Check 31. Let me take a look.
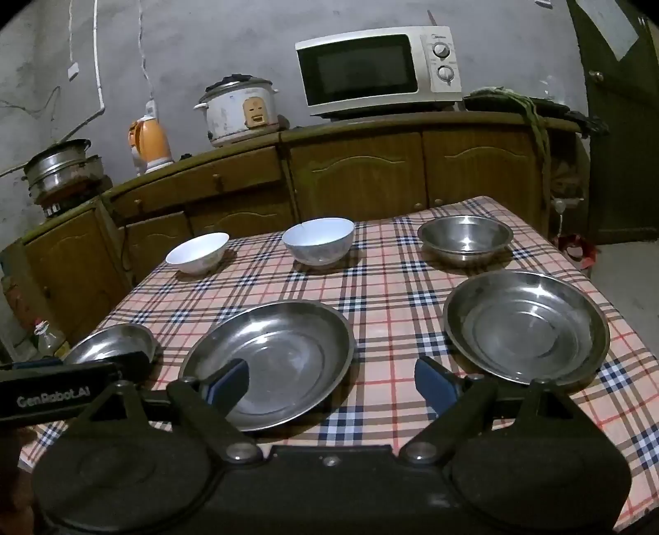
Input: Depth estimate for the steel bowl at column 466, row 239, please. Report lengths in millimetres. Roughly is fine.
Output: 505 mm.
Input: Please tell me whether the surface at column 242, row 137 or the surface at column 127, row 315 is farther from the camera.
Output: The surface at column 242, row 137, I'd say.
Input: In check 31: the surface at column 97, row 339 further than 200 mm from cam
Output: yes
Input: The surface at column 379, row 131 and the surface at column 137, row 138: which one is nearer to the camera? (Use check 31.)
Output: The surface at column 379, row 131, it seems.
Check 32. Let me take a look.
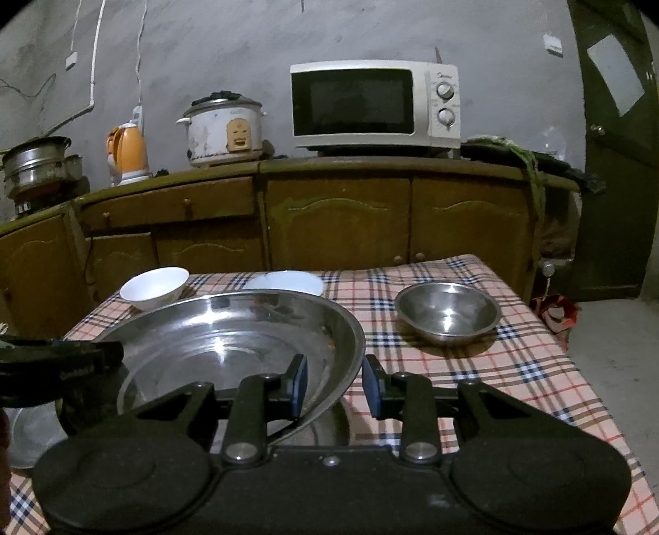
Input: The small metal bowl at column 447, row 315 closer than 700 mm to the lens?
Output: yes
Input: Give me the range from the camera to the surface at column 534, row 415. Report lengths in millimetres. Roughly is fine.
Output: Depth: 60 mm.
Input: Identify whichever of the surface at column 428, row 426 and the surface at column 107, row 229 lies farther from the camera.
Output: The surface at column 107, row 229 is further.
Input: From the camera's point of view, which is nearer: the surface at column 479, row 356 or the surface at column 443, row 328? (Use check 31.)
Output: The surface at column 479, row 356 is closest.
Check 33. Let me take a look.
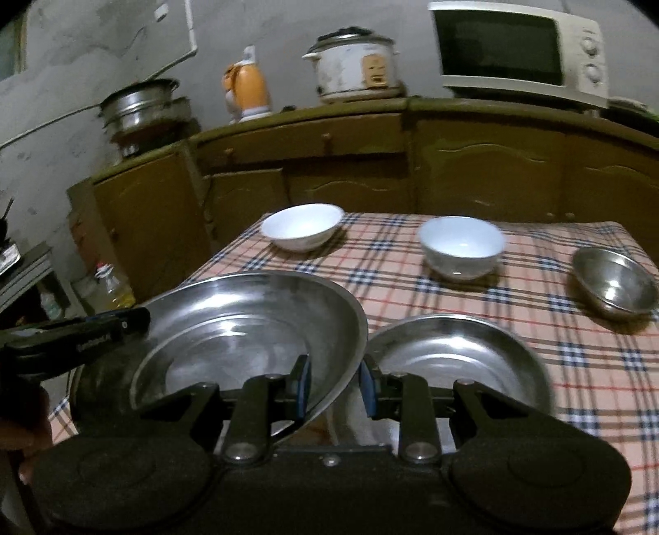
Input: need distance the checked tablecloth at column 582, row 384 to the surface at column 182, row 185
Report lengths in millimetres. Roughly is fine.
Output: Looks like 1171 mm.
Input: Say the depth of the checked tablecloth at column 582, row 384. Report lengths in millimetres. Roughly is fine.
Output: It's roughly 225 mm from the lens.
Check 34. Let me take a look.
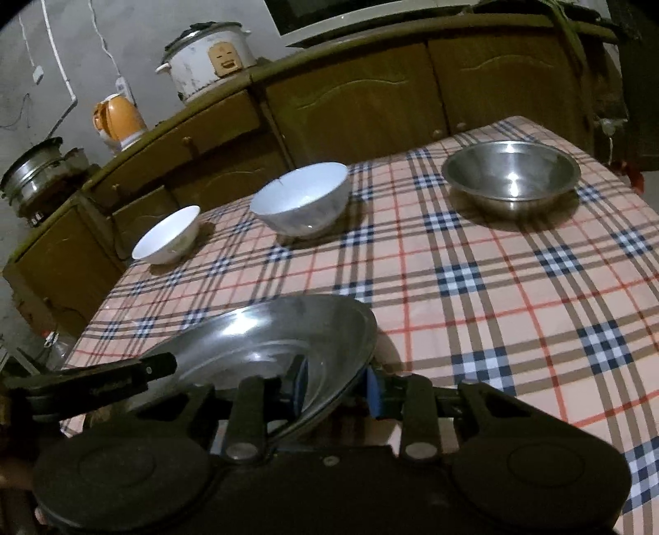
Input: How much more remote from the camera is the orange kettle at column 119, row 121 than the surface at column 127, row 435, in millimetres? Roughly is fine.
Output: My estimate is 662 mm.
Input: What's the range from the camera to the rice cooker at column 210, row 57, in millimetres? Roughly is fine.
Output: I'd say 612 mm.
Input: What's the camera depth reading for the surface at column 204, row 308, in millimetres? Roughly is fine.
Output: It's roughly 342 mm from the lens.
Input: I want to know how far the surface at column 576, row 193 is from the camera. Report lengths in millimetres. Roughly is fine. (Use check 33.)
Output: It's about 509 mm away.
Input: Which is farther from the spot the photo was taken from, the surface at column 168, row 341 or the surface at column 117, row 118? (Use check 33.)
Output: The surface at column 117, row 118, it's more distant.
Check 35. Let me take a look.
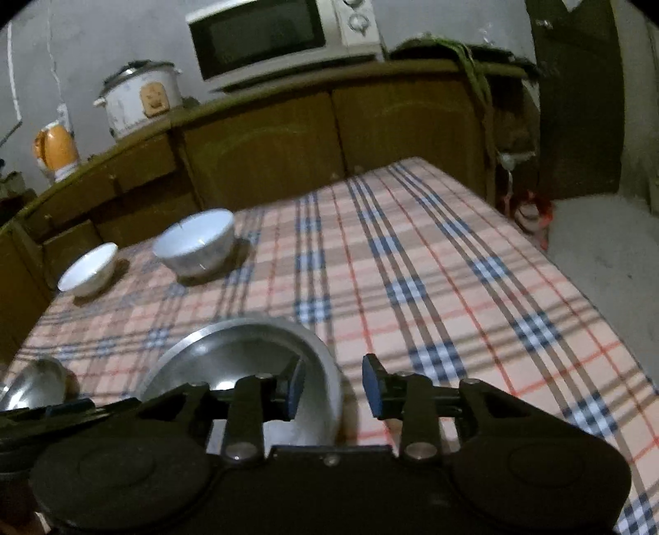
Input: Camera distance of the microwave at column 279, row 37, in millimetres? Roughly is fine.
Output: Roughly 531 mm from the viewpoint.
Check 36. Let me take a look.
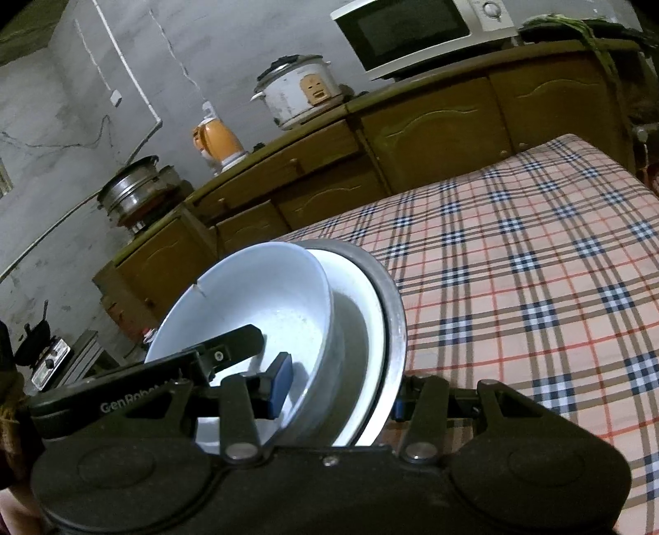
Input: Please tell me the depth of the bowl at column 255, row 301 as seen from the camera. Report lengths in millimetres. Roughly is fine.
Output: About 168 mm.
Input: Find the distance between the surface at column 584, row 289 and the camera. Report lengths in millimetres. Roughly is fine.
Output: I'd estimate 252 mm.
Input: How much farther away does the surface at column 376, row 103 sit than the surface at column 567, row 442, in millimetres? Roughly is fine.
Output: Close to 616 mm.
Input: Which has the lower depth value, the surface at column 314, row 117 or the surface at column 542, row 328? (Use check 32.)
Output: The surface at column 542, row 328 is the nearer one.
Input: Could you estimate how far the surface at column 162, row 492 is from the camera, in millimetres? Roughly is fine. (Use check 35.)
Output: 39 mm.
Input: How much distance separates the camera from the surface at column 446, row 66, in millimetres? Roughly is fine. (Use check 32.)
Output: Roughly 595 mm.
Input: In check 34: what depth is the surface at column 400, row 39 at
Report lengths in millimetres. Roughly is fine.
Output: Roughly 438 mm from the viewpoint.
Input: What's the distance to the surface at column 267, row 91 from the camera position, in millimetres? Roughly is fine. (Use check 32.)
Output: 1014 mm or so.
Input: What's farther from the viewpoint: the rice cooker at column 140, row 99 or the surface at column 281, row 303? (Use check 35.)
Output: My answer is the rice cooker at column 140, row 99.
